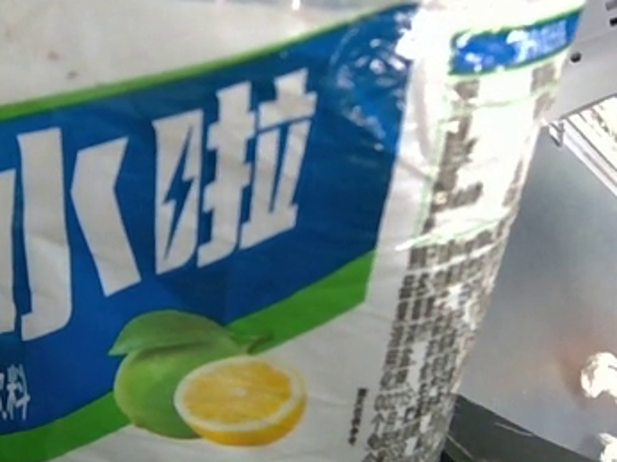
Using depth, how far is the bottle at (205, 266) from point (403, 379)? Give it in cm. It comes to 2.3 centimeters.
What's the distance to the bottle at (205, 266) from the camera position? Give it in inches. Maybe 2.4 inches.
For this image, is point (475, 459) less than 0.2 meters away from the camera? yes
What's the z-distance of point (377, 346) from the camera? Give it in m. I'd estimate 0.067 meters.
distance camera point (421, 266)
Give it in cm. The camera is 6.3 centimeters from point (421, 266).
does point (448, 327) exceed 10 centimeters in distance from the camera no
